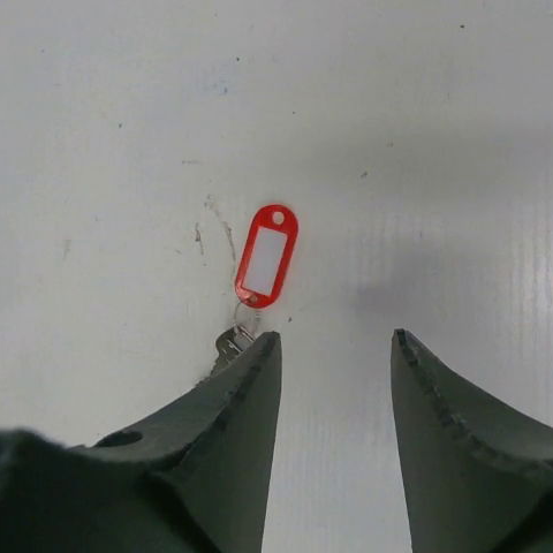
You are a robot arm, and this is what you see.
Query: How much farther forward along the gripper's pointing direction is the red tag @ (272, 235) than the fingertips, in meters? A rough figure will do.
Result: Close to 0.08m.
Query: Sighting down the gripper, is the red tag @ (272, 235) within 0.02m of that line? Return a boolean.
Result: false
